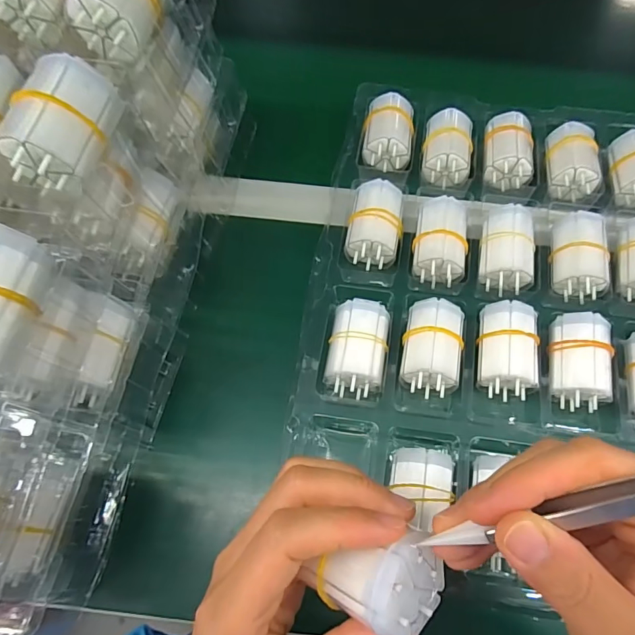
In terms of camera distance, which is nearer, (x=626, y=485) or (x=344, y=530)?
(x=626, y=485)

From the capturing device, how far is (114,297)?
0.905ft

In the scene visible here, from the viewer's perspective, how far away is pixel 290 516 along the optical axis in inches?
5.78

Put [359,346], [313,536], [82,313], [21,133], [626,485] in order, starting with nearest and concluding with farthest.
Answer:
1. [626,485]
2. [313,536]
3. [21,133]
4. [82,313]
5. [359,346]

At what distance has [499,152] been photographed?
0.359m

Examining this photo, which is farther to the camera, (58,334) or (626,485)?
(58,334)

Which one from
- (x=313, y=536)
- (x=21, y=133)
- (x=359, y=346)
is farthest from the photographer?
(x=359, y=346)

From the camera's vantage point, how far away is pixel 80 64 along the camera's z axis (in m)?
0.246

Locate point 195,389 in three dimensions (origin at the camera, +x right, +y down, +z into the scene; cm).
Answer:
(-9.0, 5.6, 34.2)

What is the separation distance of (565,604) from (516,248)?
0.254 metres

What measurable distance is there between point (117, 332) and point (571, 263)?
1.008 ft

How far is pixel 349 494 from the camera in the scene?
0.162 metres

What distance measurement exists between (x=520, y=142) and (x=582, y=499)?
0.319m

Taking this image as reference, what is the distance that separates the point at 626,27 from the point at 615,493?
160.7 centimetres

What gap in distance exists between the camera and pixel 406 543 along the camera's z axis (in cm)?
14.7

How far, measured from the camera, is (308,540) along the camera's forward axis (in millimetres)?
144

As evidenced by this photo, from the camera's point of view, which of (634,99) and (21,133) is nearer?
(21,133)

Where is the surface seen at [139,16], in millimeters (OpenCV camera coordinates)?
(-96, -164, 276)

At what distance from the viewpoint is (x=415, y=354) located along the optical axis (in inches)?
11.31

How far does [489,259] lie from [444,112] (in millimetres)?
150

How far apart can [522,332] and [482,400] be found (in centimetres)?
5.4

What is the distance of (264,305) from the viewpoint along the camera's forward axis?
0.394 metres

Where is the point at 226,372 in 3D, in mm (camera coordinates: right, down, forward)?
(-71, 46, 362)
